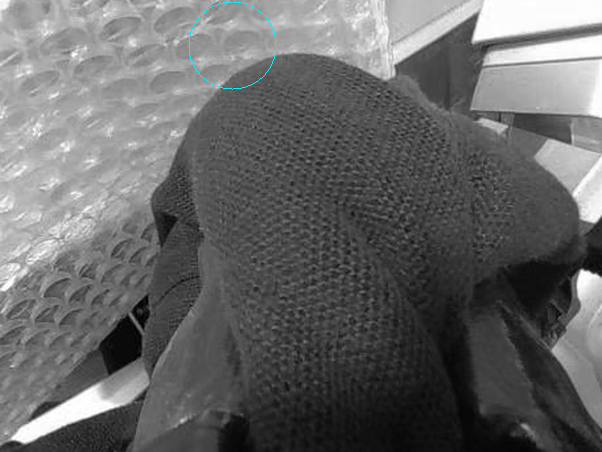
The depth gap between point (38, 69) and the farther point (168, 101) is 23 millimetres.
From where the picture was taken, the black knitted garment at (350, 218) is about 58 millimetres away.
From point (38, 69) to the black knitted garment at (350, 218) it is 68 millimetres.
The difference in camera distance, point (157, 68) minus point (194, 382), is 43 millimetres.
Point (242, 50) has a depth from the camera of 112 millimetres.
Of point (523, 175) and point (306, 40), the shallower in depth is point (523, 175).
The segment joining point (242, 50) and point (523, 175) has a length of 65 millimetres.
